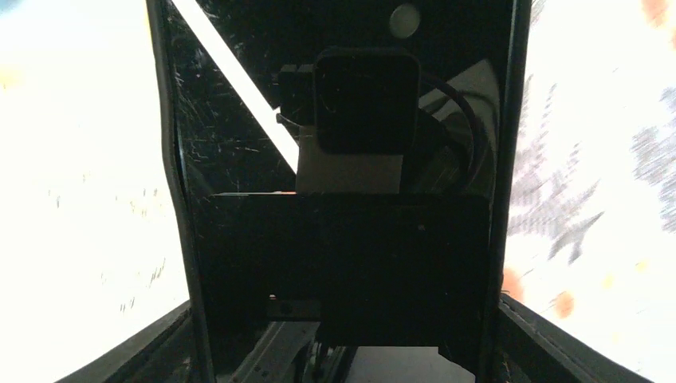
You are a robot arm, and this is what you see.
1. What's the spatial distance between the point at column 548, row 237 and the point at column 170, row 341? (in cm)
21.9 cm
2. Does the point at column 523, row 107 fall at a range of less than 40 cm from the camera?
Yes
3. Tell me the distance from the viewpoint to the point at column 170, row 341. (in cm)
7.5 cm
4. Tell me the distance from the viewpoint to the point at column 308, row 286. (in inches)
3.0 in
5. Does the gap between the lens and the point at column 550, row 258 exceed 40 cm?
No
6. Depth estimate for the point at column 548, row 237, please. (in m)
0.213 m
